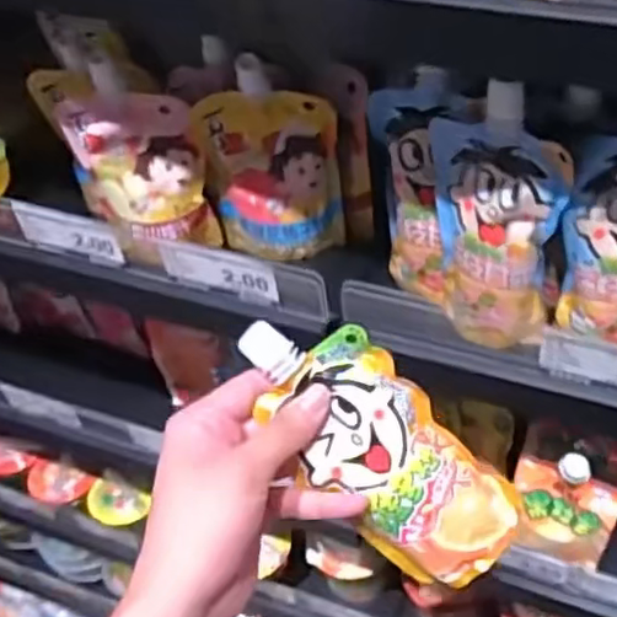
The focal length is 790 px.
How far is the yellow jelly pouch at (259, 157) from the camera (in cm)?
54.2
